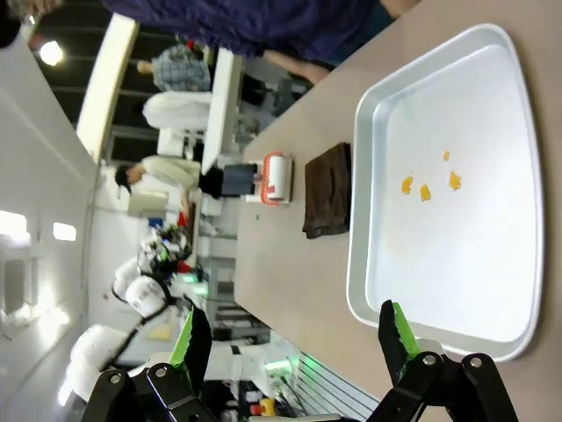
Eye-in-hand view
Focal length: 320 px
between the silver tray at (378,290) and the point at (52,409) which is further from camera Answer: The point at (52,409).
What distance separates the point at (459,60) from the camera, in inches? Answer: 12.8in.
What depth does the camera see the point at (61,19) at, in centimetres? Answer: 391.1cm.
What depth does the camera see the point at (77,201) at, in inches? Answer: 160.3in.
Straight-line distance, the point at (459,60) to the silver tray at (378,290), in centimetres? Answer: 33.6cm.
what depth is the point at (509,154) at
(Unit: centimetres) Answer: 26.9cm.
